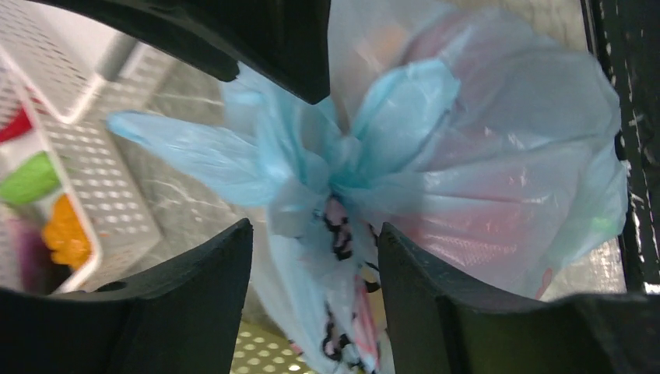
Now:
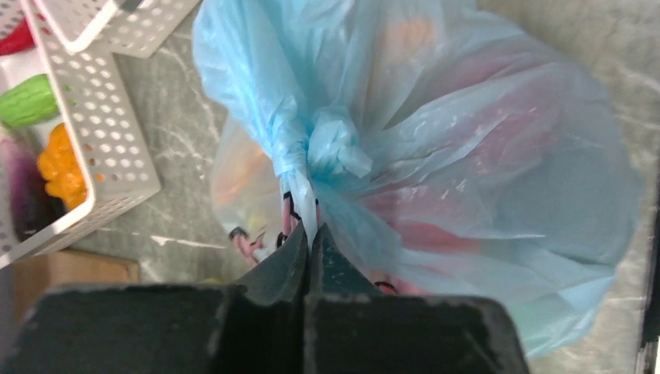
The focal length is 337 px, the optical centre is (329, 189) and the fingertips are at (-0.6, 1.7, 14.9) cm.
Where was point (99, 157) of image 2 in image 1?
[100, 215]
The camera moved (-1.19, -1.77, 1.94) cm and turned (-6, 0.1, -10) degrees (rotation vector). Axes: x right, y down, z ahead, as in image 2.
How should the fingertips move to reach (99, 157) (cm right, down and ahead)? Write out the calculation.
In image 1: (100, 215)
Lens distortion: small, but the parallax is too slight for a reliable depth
Depth by eye ≈ 30.1 cm
Right of the camera ≈ -20.8 cm
Down from the camera ≈ -2.9 cm
From the fingertips = (right, down, depth) − fingertips = (-20.8, -2.9, 30.1) − (-0.6, 1.7, 14.9) = (-20.2, -4.6, 15.2) cm
Between the fingers? no
